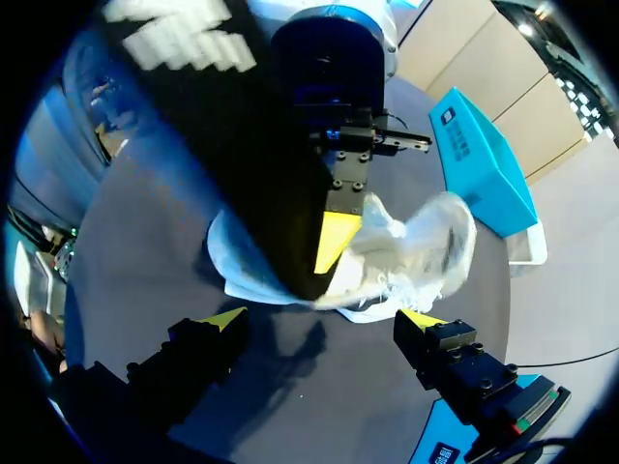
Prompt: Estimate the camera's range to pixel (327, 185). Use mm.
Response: roughly 118 mm

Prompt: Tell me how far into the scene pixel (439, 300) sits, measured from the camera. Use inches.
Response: roughly 11.5 in

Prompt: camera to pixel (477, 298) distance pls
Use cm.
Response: roughly 32.9 cm

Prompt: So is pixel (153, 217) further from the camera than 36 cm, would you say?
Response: no

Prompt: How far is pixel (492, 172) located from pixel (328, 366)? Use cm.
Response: roughly 42.1 cm

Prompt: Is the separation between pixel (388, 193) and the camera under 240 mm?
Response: no

